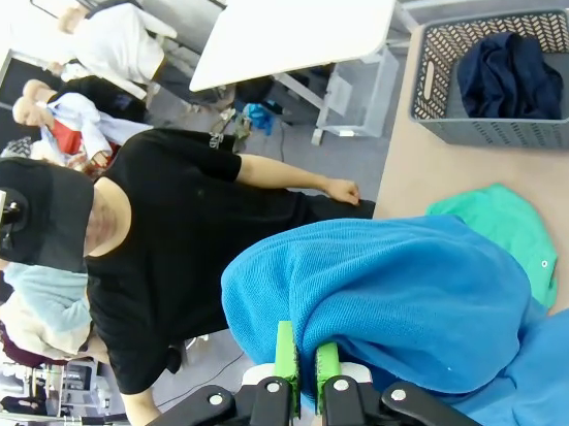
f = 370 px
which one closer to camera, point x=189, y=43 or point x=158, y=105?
Point x=189, y=43 sits closer.
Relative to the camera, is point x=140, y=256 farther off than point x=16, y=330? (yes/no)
No.
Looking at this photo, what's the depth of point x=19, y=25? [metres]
Maybe 3.49 metres.
